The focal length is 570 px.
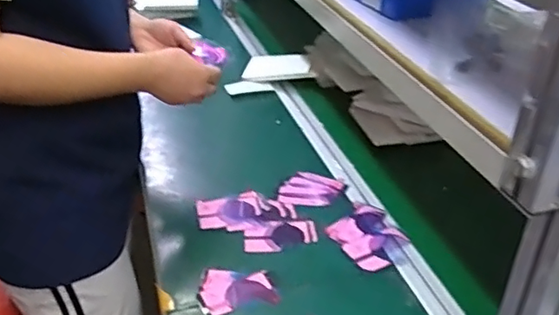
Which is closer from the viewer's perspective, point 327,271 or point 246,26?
point 327,271

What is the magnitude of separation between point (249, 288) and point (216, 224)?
12.8cm

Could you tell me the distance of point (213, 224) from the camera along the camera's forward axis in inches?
30.71

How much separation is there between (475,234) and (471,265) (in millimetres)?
48

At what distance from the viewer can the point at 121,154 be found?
77.7cm

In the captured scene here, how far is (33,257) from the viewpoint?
2.479 ft

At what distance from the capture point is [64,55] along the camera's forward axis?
650mm

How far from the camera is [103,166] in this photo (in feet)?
2.48

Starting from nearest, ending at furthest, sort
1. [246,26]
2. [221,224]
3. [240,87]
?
[221,224] < [240,87] < [246,26]

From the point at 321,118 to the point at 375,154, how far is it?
144 mm

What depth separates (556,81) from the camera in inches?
14.94

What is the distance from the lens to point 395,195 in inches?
34.74

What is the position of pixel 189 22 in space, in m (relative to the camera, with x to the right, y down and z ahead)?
(-0.235, -0.354, 1.468)

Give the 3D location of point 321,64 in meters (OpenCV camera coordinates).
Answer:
(0.083, -0.185, 1.133)

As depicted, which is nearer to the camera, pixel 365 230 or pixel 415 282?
pixel 415 282

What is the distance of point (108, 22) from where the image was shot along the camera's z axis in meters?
0.71

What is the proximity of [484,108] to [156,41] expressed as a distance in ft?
1.68

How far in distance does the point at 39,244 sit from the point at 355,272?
0.42 meters

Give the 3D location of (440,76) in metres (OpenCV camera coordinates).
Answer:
(0.184, -0.092, 0.656)

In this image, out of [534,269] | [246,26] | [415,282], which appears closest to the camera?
[534,269]

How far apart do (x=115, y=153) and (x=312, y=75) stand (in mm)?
496

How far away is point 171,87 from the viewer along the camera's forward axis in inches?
29.22

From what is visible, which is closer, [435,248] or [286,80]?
[435,248]
